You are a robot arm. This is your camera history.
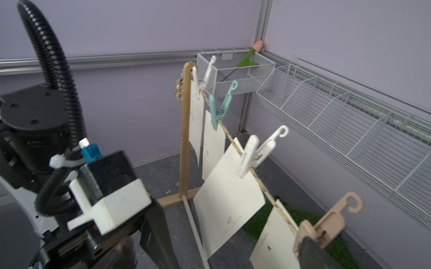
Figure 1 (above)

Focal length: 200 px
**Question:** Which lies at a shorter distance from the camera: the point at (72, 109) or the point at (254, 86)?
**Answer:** The point at (72, 109)

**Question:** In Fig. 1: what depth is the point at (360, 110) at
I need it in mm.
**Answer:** Roughly 570 mm

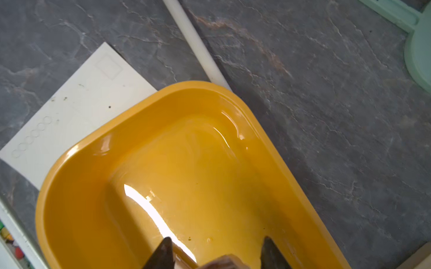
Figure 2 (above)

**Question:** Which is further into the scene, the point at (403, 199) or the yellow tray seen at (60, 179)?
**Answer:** The point at (403, 199)

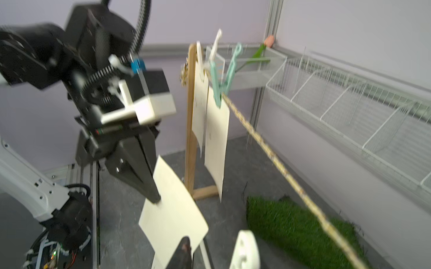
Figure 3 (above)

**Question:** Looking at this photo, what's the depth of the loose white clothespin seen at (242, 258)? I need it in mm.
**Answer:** Roughly 77 mm

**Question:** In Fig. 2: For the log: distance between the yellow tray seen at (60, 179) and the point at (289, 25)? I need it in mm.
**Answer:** Roughly 257 mm

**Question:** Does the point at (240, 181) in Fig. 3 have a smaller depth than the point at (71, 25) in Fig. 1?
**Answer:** No

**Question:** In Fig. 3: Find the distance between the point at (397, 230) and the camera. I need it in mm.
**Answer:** Roughly 531 mm

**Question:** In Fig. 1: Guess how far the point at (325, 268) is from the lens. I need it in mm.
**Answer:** Roughly 73 mm

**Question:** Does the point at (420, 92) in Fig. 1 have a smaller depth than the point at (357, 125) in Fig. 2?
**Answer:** No

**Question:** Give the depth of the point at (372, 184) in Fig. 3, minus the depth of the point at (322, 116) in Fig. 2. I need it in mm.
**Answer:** 354 mm

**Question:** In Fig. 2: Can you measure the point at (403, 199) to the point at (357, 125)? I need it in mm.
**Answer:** Roughly 90 mm

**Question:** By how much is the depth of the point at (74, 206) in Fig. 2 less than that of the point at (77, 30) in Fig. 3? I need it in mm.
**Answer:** 64 mm

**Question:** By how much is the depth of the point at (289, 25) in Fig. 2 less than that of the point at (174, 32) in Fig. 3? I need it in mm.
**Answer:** 442 mm

